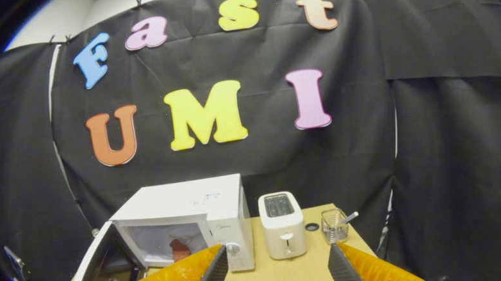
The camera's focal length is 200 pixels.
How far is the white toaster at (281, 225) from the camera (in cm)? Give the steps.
Real size ≈ 11.7 cm
Opposite edges: (263, 229), (303, 221)
Apparent size = √((303 - 263)² + (229 - 221)²) = 41 px
Distance from the camera = focal length × real size / apparent size = 200 × 11.7 / 41 = 57.1 cm
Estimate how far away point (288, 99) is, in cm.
85.8
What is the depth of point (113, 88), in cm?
71.6
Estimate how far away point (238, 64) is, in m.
0.810
